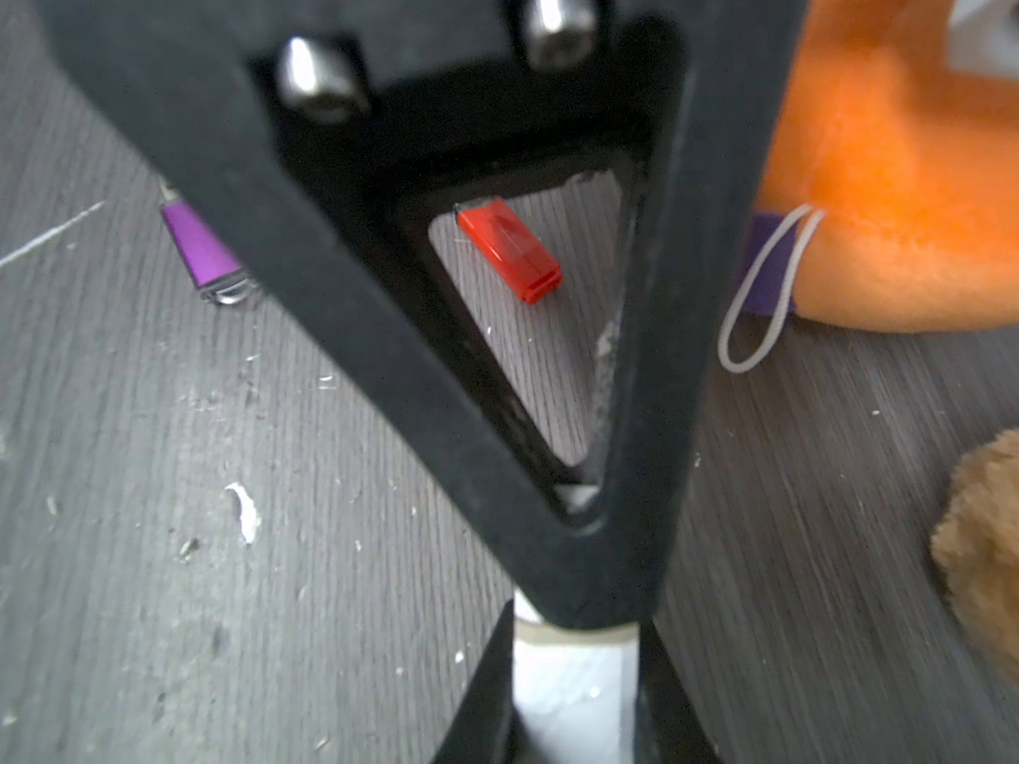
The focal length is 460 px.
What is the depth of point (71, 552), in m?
0.112
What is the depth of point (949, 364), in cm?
17.2
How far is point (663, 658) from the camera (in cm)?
7.9
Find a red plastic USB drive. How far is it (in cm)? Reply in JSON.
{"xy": [518, 252], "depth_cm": 15.4}
